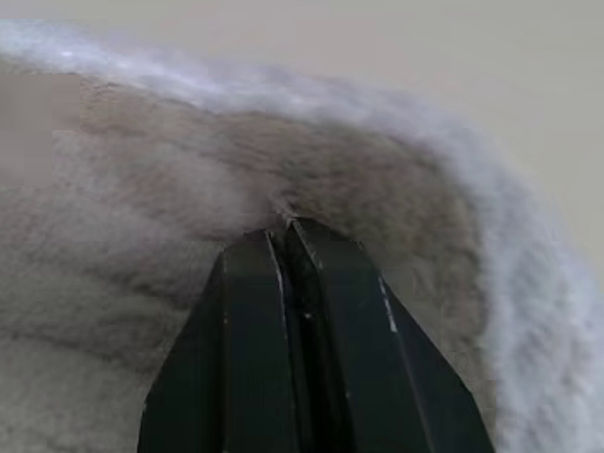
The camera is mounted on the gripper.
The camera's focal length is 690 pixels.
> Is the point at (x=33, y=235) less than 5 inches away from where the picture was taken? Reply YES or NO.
YES
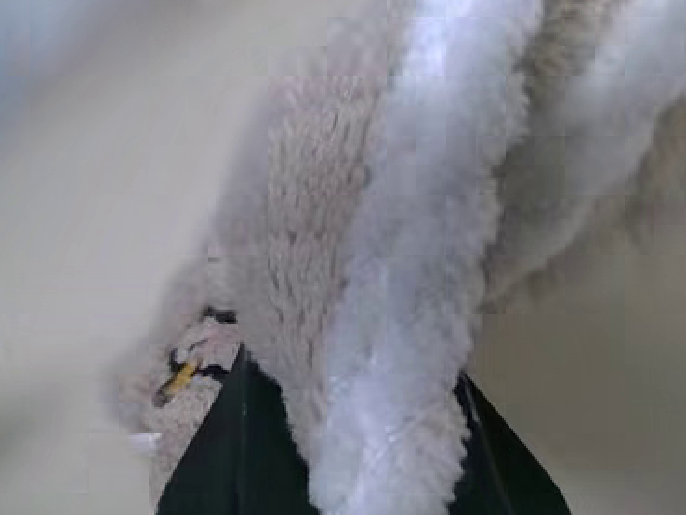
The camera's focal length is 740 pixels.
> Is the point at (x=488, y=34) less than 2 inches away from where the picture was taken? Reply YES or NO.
NO
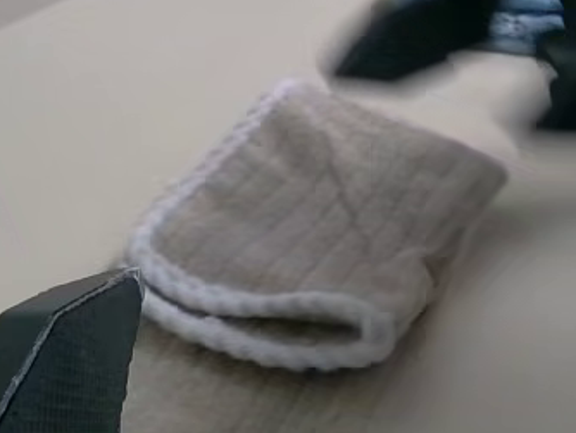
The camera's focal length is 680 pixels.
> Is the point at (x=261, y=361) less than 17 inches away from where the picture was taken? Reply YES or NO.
YES
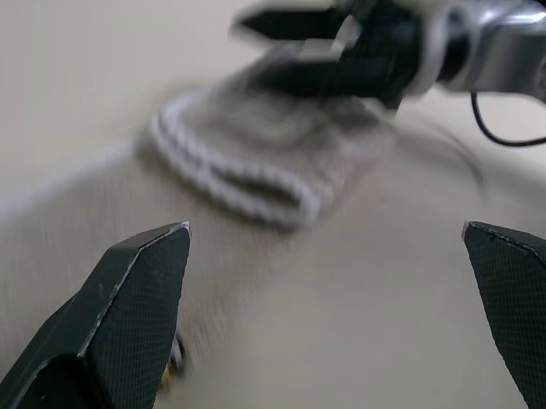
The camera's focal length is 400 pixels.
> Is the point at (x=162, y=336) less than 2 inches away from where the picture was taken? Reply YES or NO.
NO
